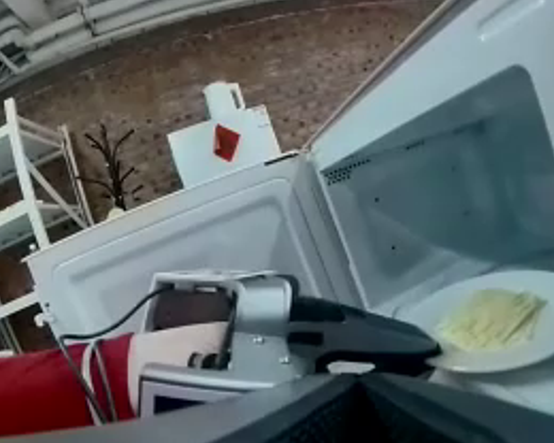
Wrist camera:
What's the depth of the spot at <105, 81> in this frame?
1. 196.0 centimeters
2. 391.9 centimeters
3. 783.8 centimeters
1.
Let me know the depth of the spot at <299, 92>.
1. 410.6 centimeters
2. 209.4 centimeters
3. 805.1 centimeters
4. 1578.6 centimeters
2.
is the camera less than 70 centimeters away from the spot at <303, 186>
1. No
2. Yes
2.
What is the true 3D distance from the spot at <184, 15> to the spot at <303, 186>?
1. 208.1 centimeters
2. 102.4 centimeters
1.
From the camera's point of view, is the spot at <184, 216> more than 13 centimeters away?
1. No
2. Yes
2.
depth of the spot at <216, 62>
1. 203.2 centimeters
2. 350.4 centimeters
1.
